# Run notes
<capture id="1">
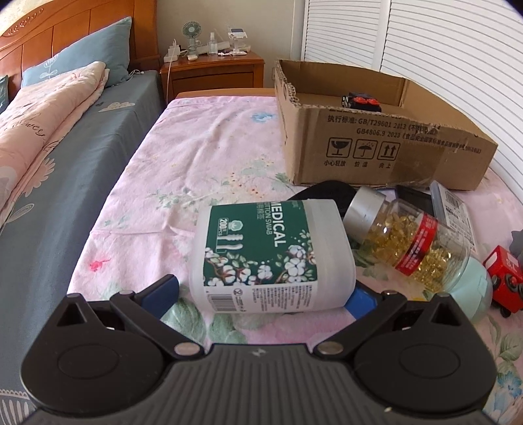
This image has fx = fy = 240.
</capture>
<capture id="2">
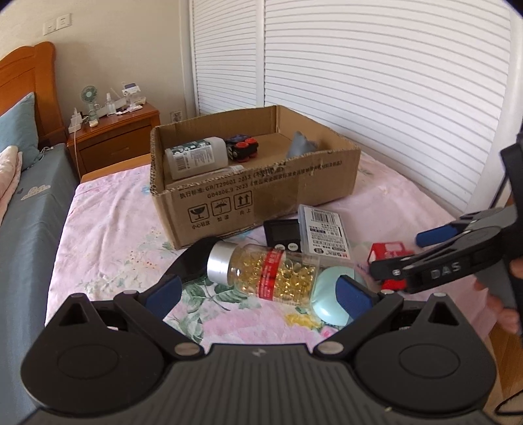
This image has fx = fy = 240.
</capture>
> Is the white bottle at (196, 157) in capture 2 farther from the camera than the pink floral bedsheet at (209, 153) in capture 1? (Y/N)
Y
